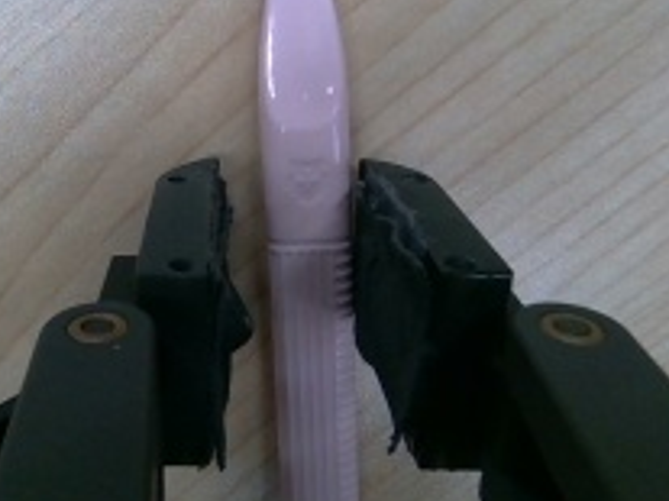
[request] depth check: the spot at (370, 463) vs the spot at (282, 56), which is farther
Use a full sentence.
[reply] Checking the spot at (370, 463) against the spot at (282, 56), the farther from the camera turns out to be the spot at (370, 463).
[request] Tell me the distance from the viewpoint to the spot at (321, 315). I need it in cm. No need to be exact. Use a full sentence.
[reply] The camera is separated from the spot at (321, 315) by 9cm.
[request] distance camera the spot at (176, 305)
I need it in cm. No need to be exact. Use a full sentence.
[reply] The range from the camera to the spot at (176, 305) is 7cm.
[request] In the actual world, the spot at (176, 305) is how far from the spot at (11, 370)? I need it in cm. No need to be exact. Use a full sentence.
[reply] The distance from the spot at (176, 305) to the spot at (11, 370) is 5cm.
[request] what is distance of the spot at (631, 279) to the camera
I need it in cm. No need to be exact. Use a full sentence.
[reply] The camera depth at the spot at (631, 279) is 12cm.
